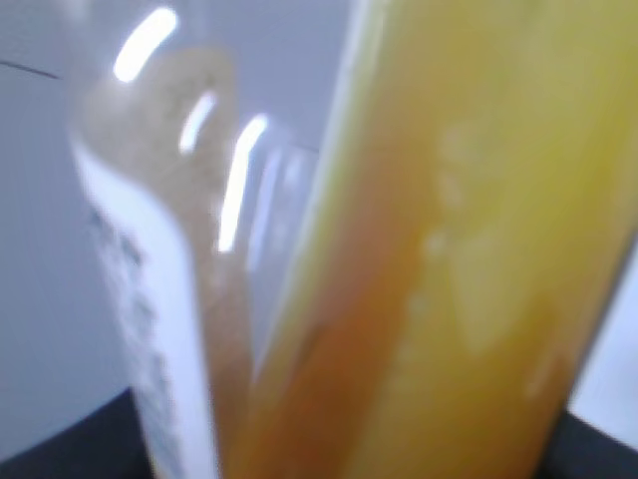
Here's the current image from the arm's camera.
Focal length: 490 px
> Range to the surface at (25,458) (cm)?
Depth: 6.4 cm.
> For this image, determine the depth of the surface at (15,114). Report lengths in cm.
It's 31.1 cm away.
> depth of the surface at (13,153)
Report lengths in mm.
It's roughly 313 mm from the lens.
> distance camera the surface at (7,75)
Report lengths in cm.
About 30.9 cm from the camera.
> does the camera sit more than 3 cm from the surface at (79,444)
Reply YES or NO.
YES
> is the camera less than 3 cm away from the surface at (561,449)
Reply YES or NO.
NO
